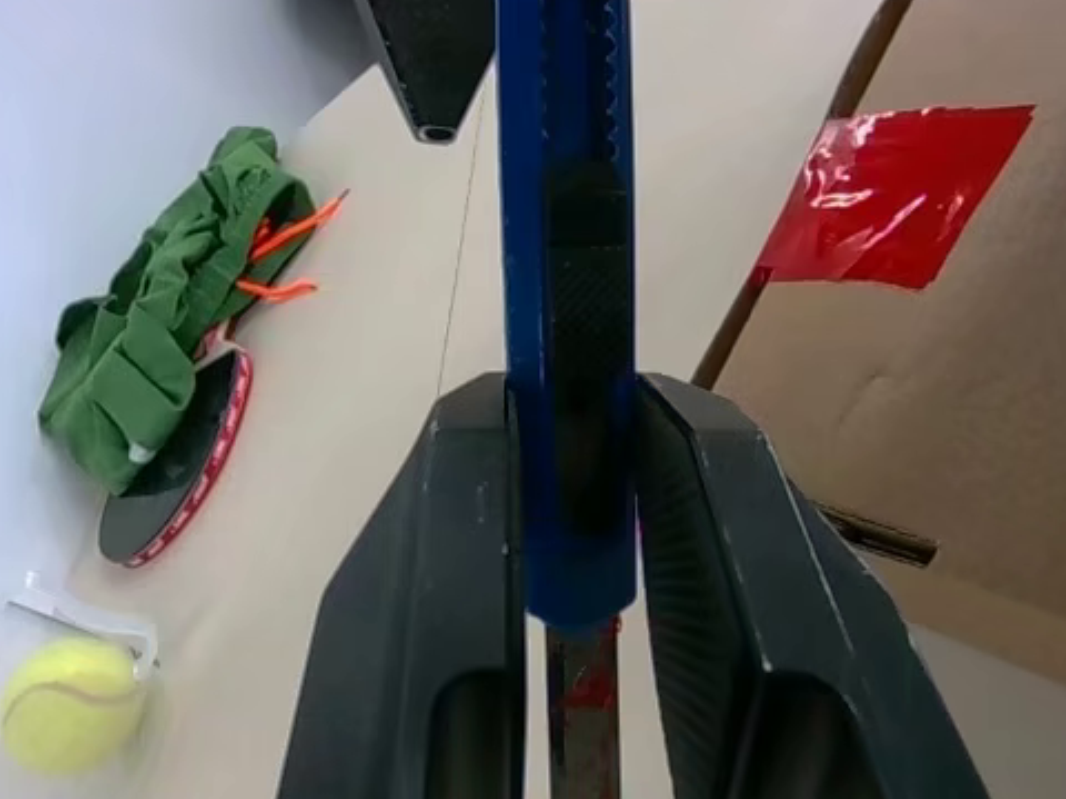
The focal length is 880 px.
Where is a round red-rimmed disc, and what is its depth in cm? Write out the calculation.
Pixel: (176, 476)
Endpoints: (112, 563), (250, 363)
Apparent span = sqrt((250 - 112)^2 + (563 - 363)^2) = 243 px
Real span: about 15.4 cm
Distance from the camera = focal length * real span / apparent span = 880 * 15.4 / 243 = 55.8 cm
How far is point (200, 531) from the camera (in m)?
0.516
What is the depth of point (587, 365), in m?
0.091
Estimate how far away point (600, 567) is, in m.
0.093
